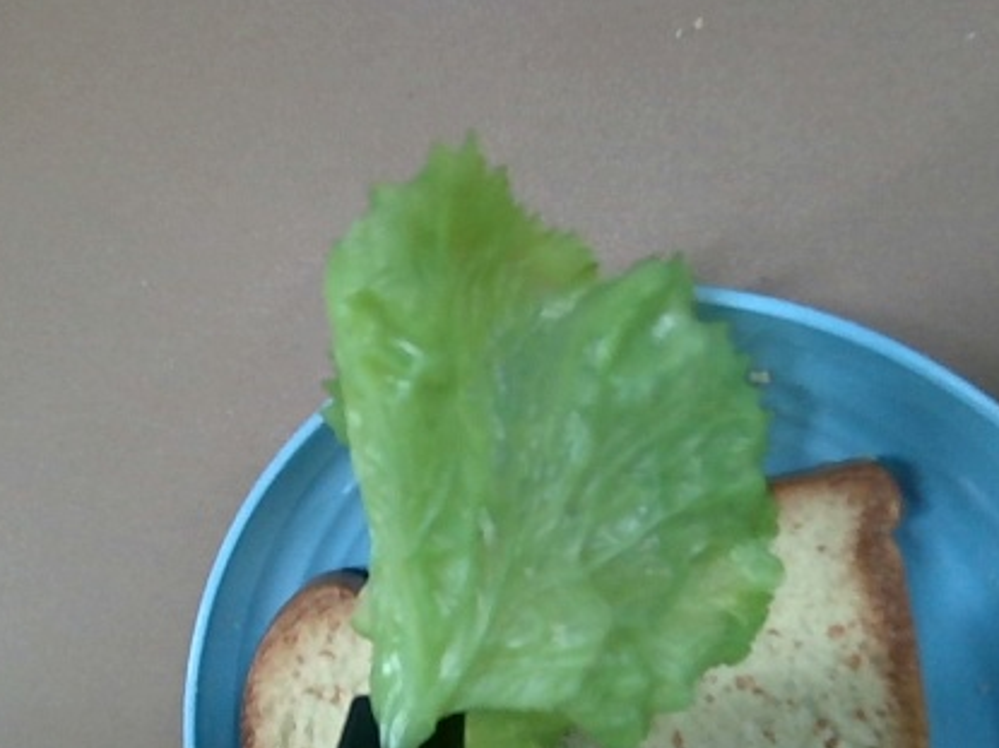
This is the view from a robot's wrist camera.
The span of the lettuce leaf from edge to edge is 0.07 m.
